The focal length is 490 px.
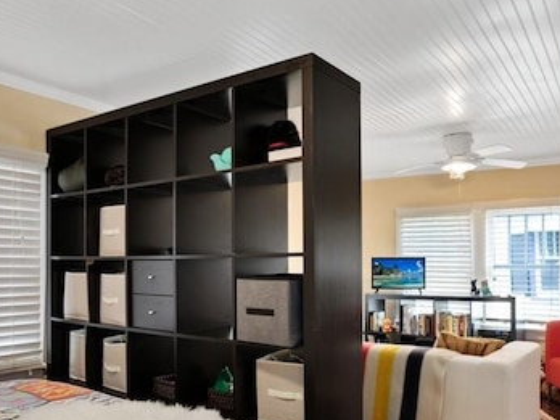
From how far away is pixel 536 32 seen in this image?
245 cm

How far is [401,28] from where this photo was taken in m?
2.43

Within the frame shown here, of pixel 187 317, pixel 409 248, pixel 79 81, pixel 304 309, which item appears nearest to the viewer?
pixel 304 309

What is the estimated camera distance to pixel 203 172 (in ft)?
8.34

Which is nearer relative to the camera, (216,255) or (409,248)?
(216,255)

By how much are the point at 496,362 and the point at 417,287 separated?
284cm

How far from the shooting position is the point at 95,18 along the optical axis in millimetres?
2375

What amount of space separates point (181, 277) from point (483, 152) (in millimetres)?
3088

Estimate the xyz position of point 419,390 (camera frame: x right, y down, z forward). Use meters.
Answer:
(0.86, 1.11, 2.87)

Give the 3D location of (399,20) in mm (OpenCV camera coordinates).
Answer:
(567, -881, 2360)

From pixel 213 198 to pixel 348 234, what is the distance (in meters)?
0.88

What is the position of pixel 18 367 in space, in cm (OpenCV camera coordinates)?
(-160, 97, 297)

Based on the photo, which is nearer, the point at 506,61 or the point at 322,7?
the point at 322,7

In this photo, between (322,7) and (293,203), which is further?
(293,203)

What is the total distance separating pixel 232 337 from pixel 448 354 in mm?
1416

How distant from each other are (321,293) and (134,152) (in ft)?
4.78

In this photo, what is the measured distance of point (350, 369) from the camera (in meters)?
2.25

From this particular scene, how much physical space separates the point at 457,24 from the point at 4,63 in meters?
2.44

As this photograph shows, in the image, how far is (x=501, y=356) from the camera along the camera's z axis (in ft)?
9.44

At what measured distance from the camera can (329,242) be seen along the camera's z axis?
2135 millimetres

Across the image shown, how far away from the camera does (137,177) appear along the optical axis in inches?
113

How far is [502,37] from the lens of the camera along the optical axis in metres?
2.51

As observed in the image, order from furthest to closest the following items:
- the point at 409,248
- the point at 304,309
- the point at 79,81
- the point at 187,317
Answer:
the point at 409,248 > the point at 79,81 > the point at 187,317 > the point at 304,309
